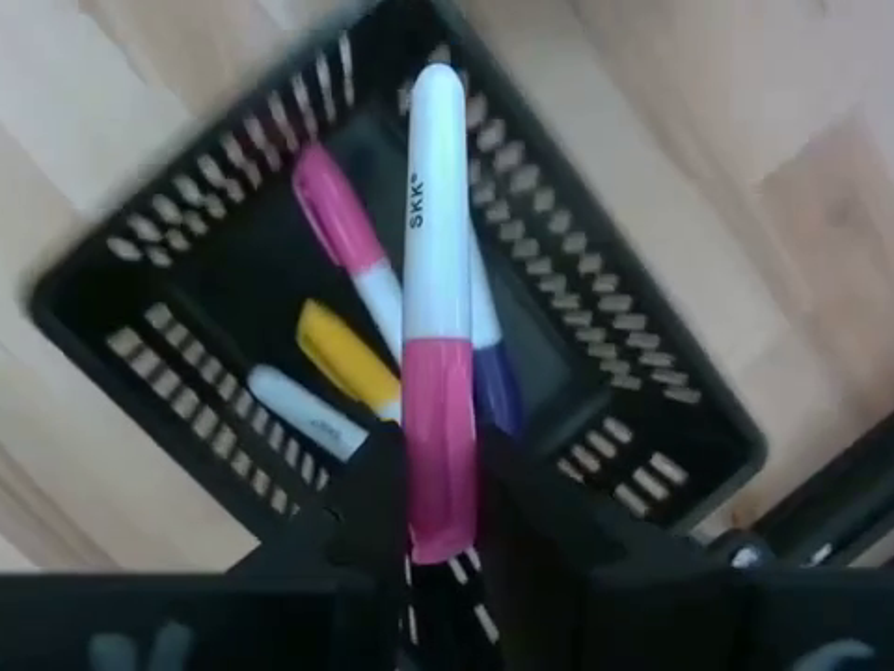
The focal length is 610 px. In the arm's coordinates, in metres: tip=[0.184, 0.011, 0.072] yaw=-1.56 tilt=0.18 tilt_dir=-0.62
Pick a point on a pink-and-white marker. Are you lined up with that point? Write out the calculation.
Pink-and-white marker: pixel (431, 280)
Going straight down, the gripper lands at: (437, 441)
Gap right in the image ≈ -0.002 m
Gap up in the image ≈ 0.029 m
Image right, in the arm's axes = (cos(yaw), sin(yaw)) = (cos(-1.56), sin(-1.56)) = (0.011, -1.000)
Image up, in the arm's axes = (-sin(yaw), cos(yaw)) = (1.000, 0.011)
Move = gap right × image right + gap up × image up = -0.002 × (0.011, -1.000) + 0.029 × (1.000, 0.011) = (0.029, 0.002) m
Goal = tip + move = (0.184, 0.011) + (0.029, 0.002) = (0.213, 0.013) m
Length of the move = √(0.029² + 0.002²) = 0.029 m
Lined up (within 0.02 m)? 0.029 ≥ 0.02, so no
